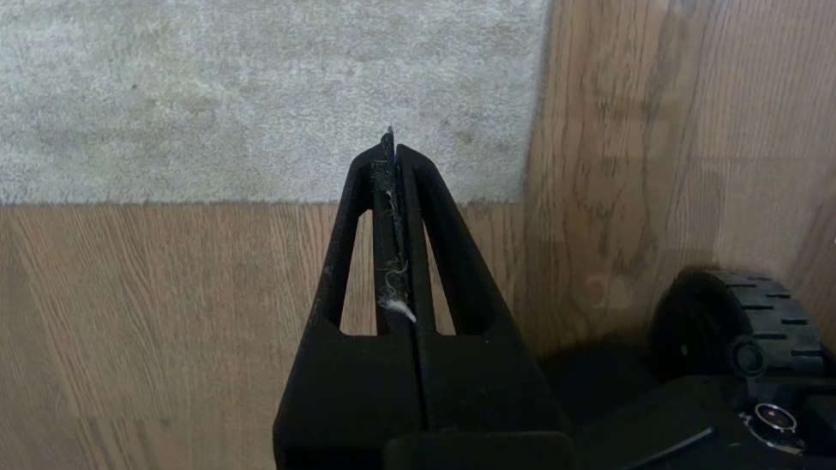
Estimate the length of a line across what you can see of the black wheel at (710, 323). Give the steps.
Physical size ≈ 12.9 cm
Endpoints: (651, 325), (807, 322)
Size in pixels = √((807 - 651)² + (325 - 322)²) = 156 px
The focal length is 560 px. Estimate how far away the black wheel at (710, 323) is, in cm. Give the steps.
Distance from the camera = focal length × physical size / size in pixels = 560 × 12.9 / 156 = 46.3 cm
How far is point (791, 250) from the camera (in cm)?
53.0
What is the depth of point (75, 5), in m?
0.443
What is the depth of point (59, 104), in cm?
48.0
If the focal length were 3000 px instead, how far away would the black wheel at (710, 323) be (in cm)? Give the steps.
Distance from the camera = focal length × physical size / size in pixels = 3000 × 12.9 / 156 = 248.1 cm
